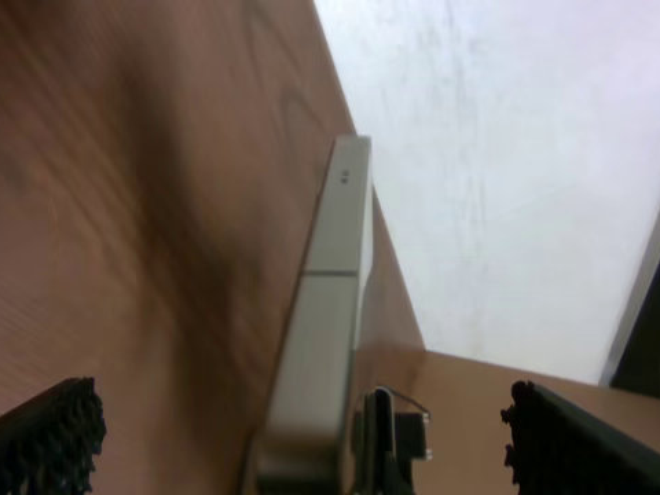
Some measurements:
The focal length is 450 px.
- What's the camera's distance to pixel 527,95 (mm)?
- 470 millimeters
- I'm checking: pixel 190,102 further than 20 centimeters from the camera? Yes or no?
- Yes
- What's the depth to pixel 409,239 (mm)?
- 768 millimeters
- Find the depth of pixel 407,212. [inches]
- 27.9 inches
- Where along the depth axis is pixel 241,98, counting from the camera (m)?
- 0.390 meters
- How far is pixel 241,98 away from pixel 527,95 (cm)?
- 29.6 centimeters
